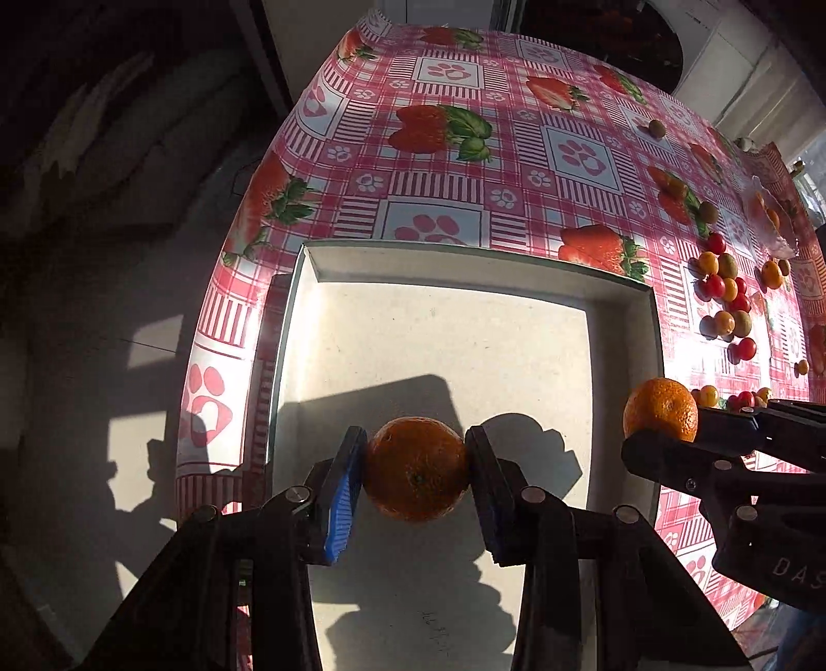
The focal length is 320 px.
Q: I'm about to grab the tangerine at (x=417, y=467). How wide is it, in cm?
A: around 3.6 cm
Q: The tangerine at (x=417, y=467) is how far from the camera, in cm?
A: around 9.6 cm
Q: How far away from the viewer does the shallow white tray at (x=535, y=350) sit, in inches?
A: around 7.1 in
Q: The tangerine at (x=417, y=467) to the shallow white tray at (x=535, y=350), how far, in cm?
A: around 11.7 cm
